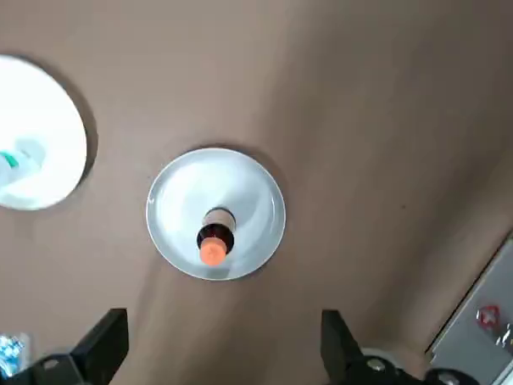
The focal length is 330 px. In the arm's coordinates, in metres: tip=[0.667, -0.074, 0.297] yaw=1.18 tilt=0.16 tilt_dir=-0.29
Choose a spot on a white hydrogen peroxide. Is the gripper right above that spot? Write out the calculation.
White hydrogen peroxide: at (5, 164)
Going straight down, the gripper lands at: (237, 184)
Error right in the picture ≈ -0.266 m
Error up in the picture ≈ 0.039 m
Picture right, in the arm's axes = (cos(yaw), sin(yaw)) = (cos(1.18), sin(1.18)) = (0.381, 0.925)
Picture up, in the arm's axes = (-sin(yaw), cos(yaw)) = (-0.925, 0.381)
Move = error right × picture right + error up × picture up = -0.266 × (0.381, 0.925) + 0.039 × (-0.925, 0.381) = (-0.137, -0.231) m
Target = tip + move = (0.667, -0.074) + (-0.137, -0.231) = (0.530, -0.305) m
Distance to move = √((-0.137)² + (-0.231)²) = 0.269 m
Lined up (within 0.02 m)? 0.269 ≥ 0.02, so no
